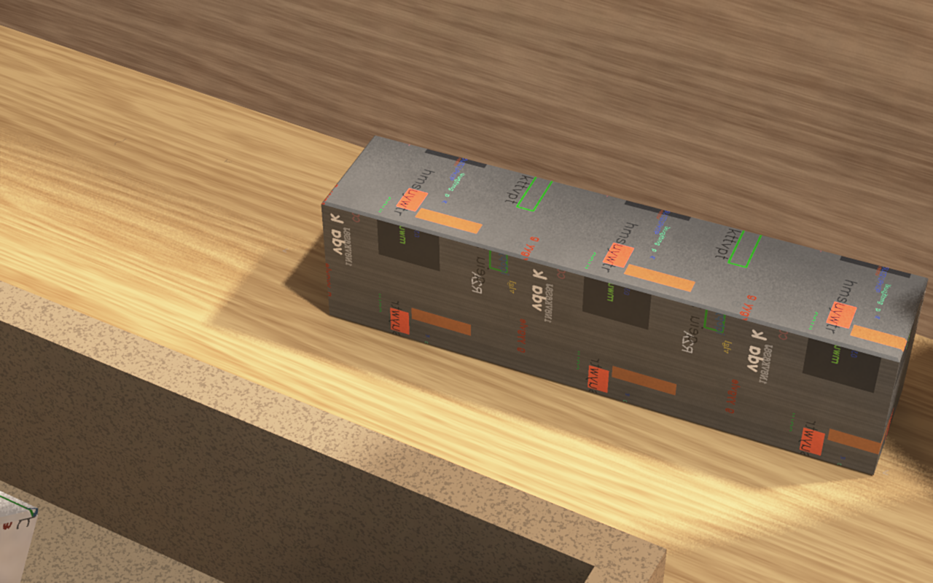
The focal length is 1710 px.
(1) In terms of depth, which comes first from the camera: pixel (525,287) or pixel (332,549)? Tell me briefly.
Solution: Looks like pixel (332,549).
(2) Distance of pixel (559,138) relative to the box at pixel (624,299)? Answer in cm. Roughly is fine. Tell me briefly.
Solution: Estimated: 22 centimetres.
(3) dist pixel (751,217) to pixel (332,549)? Answer in cm. Roughly is fine. Tell me briefly.
Solution: Around 31 centimetres.
